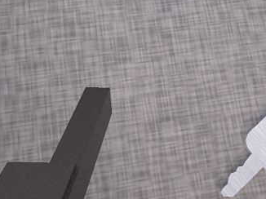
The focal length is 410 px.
Relative to the gripper, how far over to the left or right is the key?
Options: left 1 inch | right 1 inch

right 1 inch

depth from camera for the key
Options: 8 inches | 4 inches | 2 inches

8 inches

